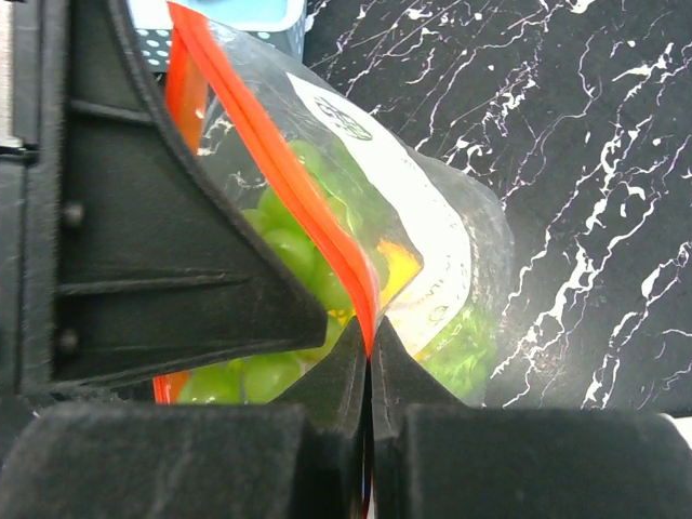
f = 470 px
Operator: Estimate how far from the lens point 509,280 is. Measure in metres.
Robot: 0.379 metres
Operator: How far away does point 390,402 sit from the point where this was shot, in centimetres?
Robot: 8.1 centimetres
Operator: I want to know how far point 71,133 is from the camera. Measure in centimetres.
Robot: 10.3 centimetres
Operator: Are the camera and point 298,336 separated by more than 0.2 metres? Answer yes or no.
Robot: no
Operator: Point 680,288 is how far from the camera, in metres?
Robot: 0.369 metres
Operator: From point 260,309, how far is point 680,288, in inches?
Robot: 15.0 inches
